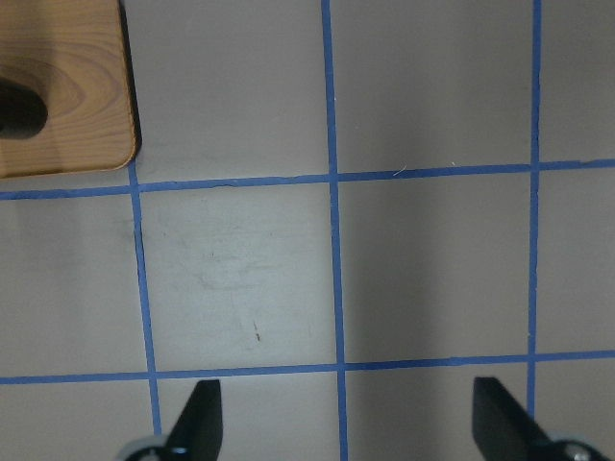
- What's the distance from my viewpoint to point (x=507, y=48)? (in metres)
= 0.516
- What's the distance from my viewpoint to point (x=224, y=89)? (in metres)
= 0.525
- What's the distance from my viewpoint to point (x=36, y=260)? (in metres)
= 0.552
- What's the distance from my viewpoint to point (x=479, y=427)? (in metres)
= 0.141
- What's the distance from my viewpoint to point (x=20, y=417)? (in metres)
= 0.577
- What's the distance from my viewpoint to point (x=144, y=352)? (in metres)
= 0.565
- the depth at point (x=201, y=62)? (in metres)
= 0.521
